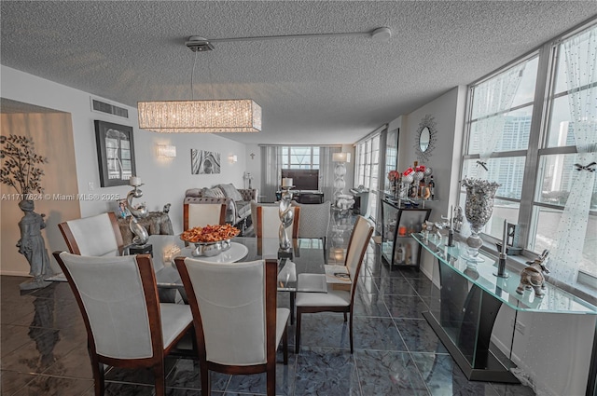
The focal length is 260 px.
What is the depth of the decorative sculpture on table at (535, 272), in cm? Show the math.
Endpoints: (547, 249), (536, 296)
Actual span ≈ 27.4 cm
Apparent span = √((547 − 536)² + (296 − 249)²) = 48 px
Depth = focal length × actual span / apparent span = 260 × 27.4 / 48 = 148.4 cm
